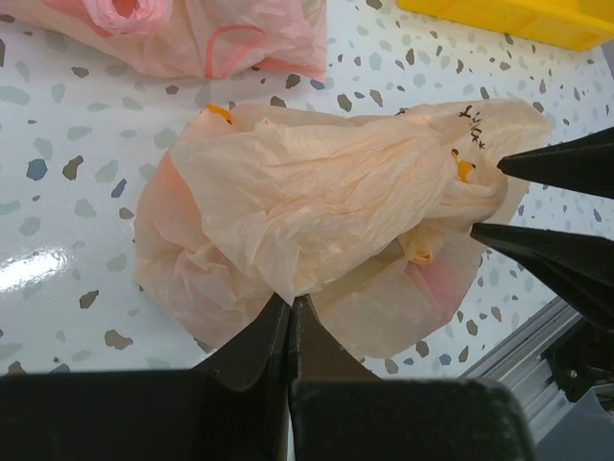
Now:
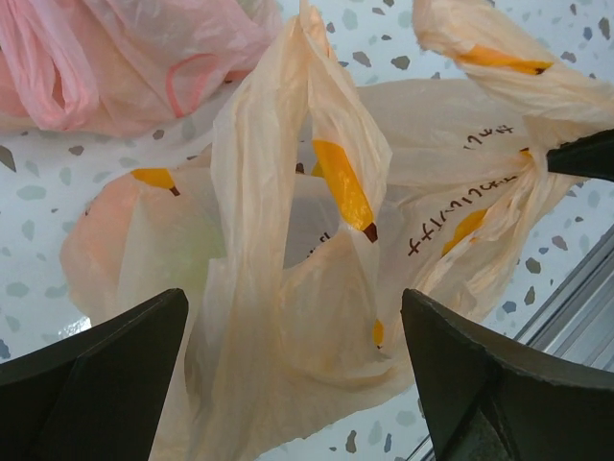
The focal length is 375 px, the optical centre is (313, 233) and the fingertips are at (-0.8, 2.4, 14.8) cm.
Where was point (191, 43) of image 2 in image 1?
[250, 13]
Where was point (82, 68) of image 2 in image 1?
out of view
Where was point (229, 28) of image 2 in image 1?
[289, 15]
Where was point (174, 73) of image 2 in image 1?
[220, 34]
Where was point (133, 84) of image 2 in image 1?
[178, 28]
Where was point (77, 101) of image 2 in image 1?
[151, 11]
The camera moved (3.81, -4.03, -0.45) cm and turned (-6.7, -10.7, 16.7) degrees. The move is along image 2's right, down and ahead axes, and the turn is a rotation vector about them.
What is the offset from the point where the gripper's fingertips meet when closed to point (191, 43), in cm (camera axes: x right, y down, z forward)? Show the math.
In image 1: (250, 13)
Lens distortion: small
Corrected for the turn = (250, 13) rotated by (6.7, 10.7, -16.7) degrees = (248, -23)
Disparity in y = -23 - 43 = -66 px
Pixels from centre = -23 - 233 = -256 px
Depth = (focal length * move down - pixels from centre * move ahead) / disparity = (375 * (-4.03) - (-256) * (-0.45)) / (-66) = (-1511.25 - 115.2) / (-66) = -1626.45 / (-66) = 24.6 cm
Right of the camera = (x - centre x) * depth / focal length = (191 - 313) * 24.6 / 375 = -8.0 cm
Down from the camera = (y - centre y) * depth / focal length = (43 - 233) * 24.6 / 375 = -12.5 cm
From the fingertips = (right, down, depth) - fingertips = (-8.0, -12.5, 24.6) - (-0.8, 2.4, 14.8) = (-7.2, -14.9, 9.8) cm
Between the fingers? no
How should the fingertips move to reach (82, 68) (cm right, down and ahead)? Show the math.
In image 1: out of view, so can't triangulate
Depth: about 18.5 cm
Right of the camera = (x - centre x) * depth / focal length = (82 - 313) * 18.5 / 375 = -11.4 cm
Down from the camera = (y - centre y) * depth / focal length = (68 - 233) * 18.5 / 375 = -8.1 cm
From the fingertips = (right, down, depth) - fingertips = (-11.4, -8.1, 18.5) - (-0.8, 2.4, 14.8) = (-10.6, -10.5, 3.7) cm
Between the fingers? no
